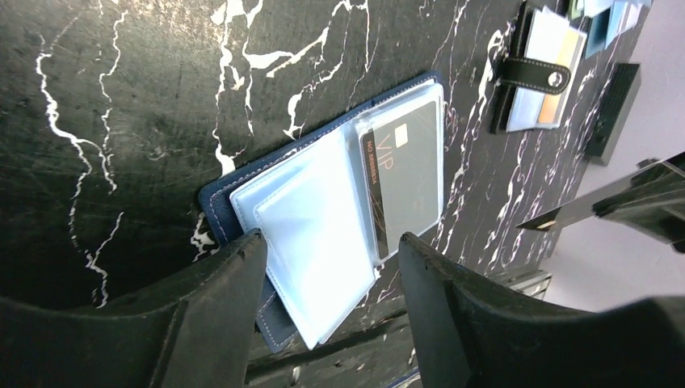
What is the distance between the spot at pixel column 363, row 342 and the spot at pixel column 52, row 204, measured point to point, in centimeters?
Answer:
My estimate is 22.8 cm.
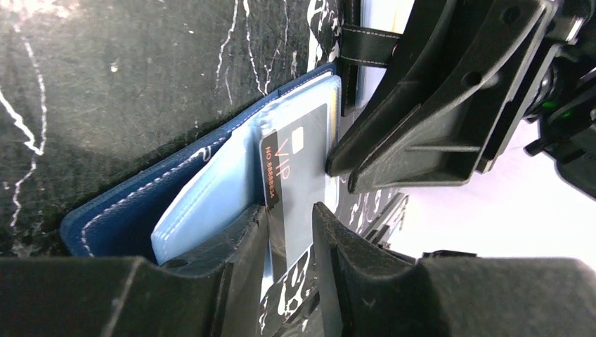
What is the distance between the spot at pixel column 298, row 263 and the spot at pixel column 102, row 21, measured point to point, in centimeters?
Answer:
My estimate is 18.5 cm.
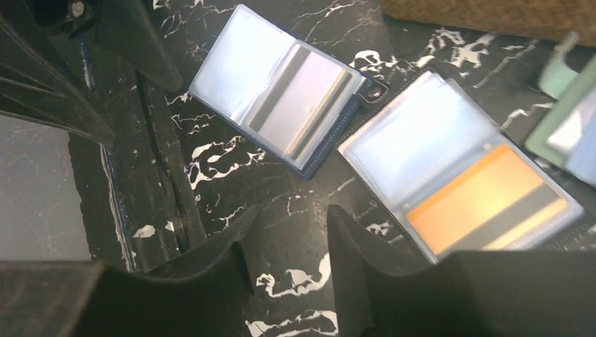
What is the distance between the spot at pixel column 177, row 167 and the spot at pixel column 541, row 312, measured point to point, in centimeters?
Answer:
My estimate is 32.9 cm.
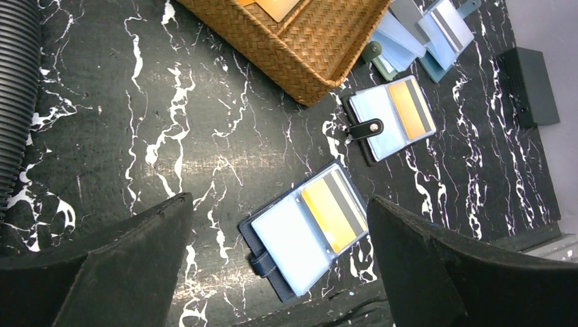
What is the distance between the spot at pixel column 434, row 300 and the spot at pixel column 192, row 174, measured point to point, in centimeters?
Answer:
My estimate is 26.7 cm.
